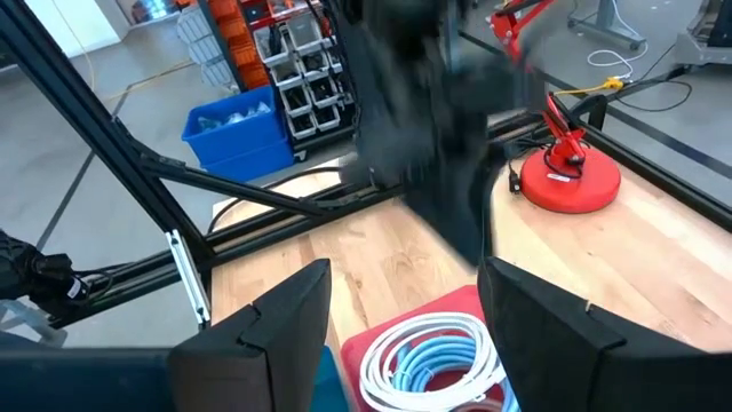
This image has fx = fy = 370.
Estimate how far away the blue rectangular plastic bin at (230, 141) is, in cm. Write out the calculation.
Real size ≈ 53.3 cm
Opposite edges: (188, 141), (277, 113)
Apparent size = √((277 - 188)² + (141 - 113)²) = 93 px
Depth = focal length · real size / apparent size = 370 · 53.3 / 93 = 212.1 cm
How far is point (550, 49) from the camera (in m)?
2.759
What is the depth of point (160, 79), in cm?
409.1
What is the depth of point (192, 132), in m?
2.281
